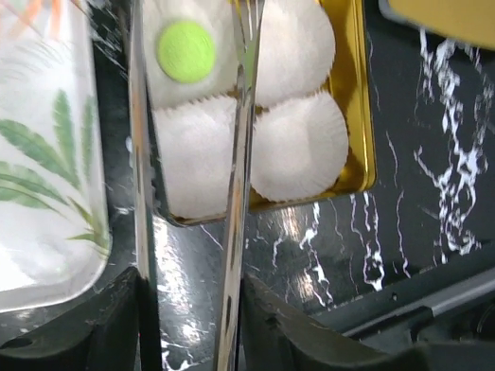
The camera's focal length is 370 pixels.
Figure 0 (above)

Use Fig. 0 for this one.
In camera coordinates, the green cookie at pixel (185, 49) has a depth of twenty-eight centimetres.
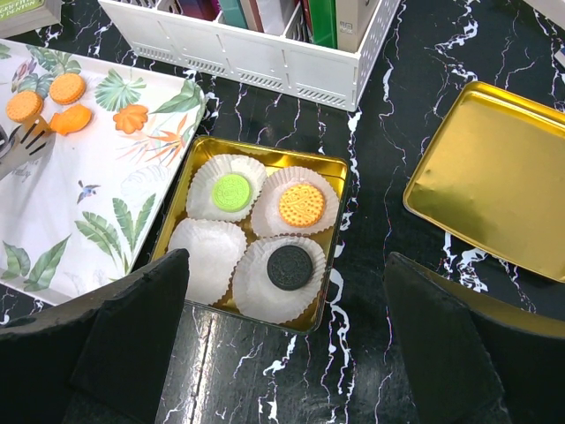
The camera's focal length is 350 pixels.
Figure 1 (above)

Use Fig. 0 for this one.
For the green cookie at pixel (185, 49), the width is four centimetres.
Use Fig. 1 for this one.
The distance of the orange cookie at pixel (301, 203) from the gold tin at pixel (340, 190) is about four centimetres.
